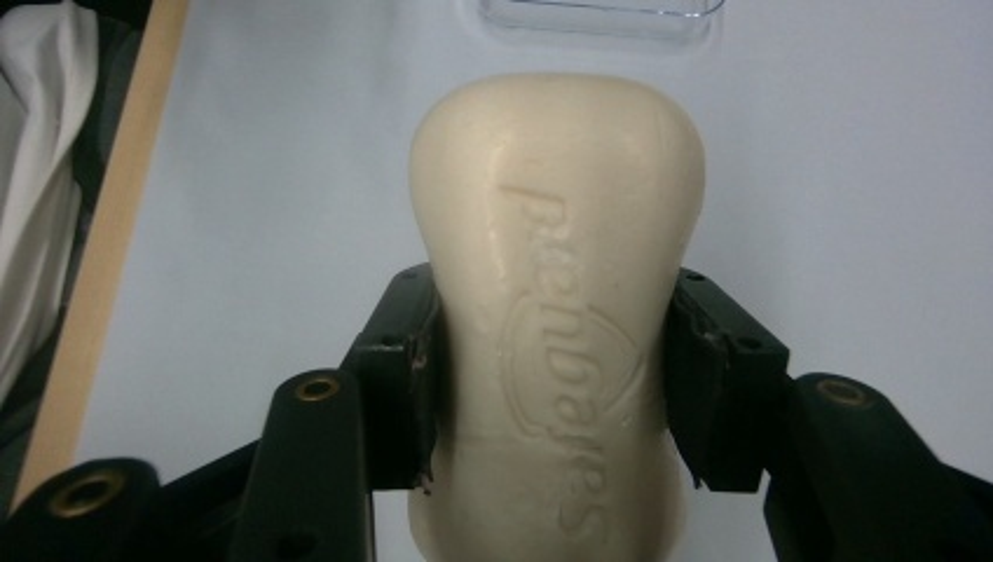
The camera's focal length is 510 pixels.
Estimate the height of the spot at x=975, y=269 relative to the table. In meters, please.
0.000 m
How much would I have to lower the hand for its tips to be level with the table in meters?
0.137 m
